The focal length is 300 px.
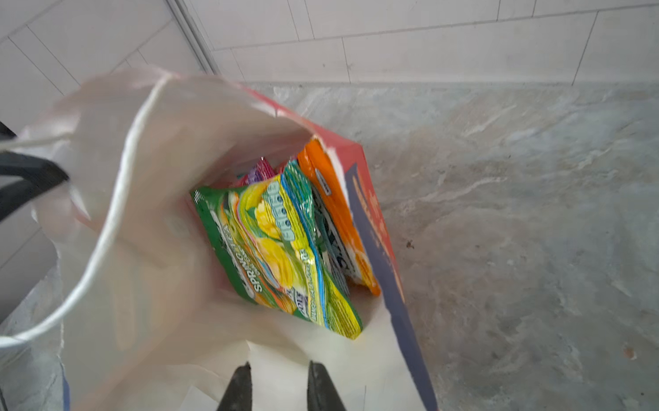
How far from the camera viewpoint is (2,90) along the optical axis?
0.445 meters

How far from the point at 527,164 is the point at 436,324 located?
0.693ft

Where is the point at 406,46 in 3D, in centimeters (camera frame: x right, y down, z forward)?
(11.9, -24.3, 52.2)

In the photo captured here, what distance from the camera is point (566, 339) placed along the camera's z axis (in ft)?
0.916

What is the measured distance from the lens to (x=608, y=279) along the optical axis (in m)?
0.300

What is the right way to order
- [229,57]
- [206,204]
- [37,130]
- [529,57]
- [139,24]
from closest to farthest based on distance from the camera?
[37,130] → [206,204] → [529,57] → [139,24] → [229,57]

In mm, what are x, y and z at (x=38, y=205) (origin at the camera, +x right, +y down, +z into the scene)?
(-173, -1, 151)

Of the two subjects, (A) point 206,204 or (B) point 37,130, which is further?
(A) point 206,204

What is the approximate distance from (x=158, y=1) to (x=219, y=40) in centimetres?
15.0

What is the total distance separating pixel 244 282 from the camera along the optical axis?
0.300m

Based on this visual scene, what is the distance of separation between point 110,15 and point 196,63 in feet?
0.705

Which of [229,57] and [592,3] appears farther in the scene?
[229,57]

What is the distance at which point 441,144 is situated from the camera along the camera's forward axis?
440 millimetres

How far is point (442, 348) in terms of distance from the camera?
29.2 centimetres

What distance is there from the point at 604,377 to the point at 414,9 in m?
0.456

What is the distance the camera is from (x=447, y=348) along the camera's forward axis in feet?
0.955

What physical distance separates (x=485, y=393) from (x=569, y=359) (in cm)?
6.9

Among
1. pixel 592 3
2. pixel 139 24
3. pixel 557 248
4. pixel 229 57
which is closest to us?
pixel 557 248

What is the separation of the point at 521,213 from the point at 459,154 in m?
0.103

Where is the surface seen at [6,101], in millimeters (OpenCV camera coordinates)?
(-586, -181, 453)

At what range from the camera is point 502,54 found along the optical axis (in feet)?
1.562

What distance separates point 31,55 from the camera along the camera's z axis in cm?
47.2

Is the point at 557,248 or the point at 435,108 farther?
the point at 435,108
